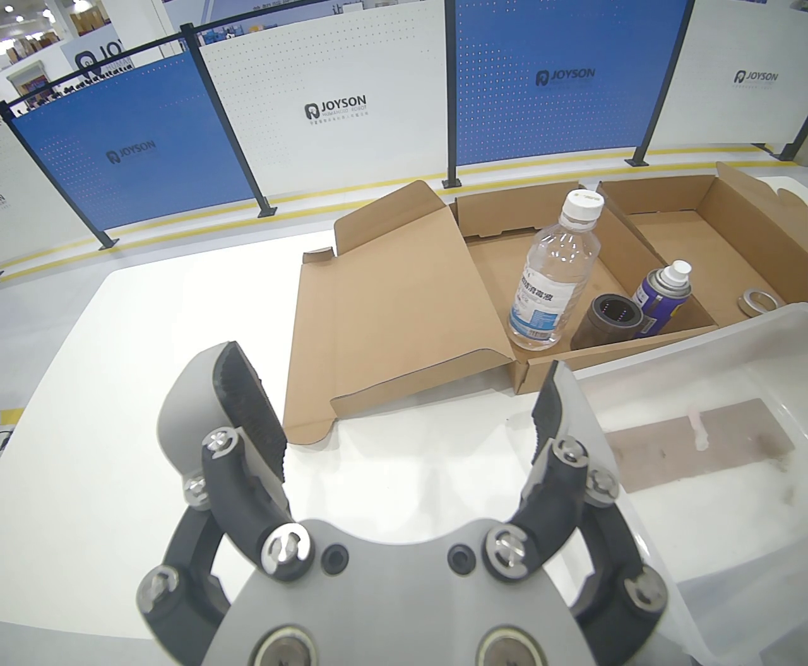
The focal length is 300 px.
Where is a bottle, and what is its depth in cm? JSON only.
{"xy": [552, 278], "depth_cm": 28.9}
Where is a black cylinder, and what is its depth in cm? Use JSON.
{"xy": [614, 318], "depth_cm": 32.7}
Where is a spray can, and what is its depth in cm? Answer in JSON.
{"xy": [662, 292], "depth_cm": 28.9}
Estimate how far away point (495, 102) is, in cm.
191.7
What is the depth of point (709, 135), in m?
2.035
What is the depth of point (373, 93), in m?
1.857
